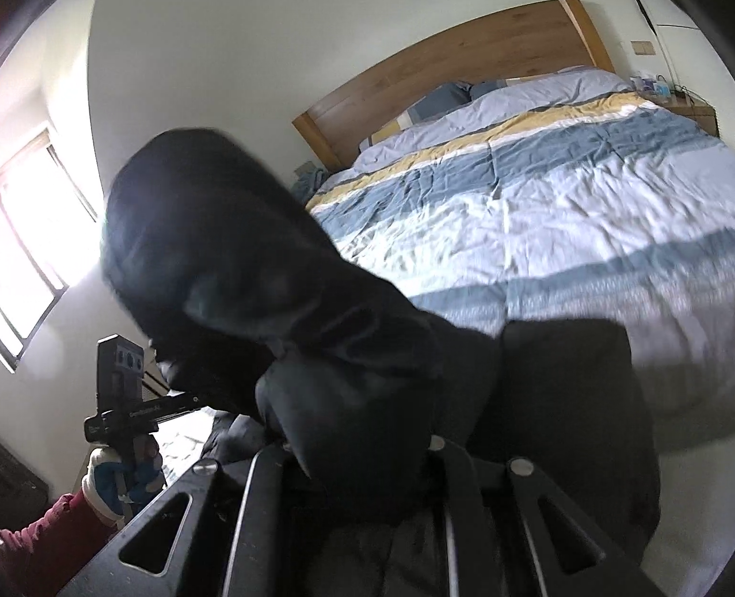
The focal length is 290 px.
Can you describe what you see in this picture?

Dark fabric is bunched up close to my gripper in a bedroom, with a striped bed behind it and a gloved hand holding a black device on the left.

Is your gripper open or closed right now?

My gripper is open.

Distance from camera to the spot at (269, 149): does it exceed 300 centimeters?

No.

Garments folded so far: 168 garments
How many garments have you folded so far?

168 garments.

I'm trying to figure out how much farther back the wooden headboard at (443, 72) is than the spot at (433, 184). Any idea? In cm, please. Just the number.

34.1

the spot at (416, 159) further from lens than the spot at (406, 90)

No.

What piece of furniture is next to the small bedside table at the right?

The bed.

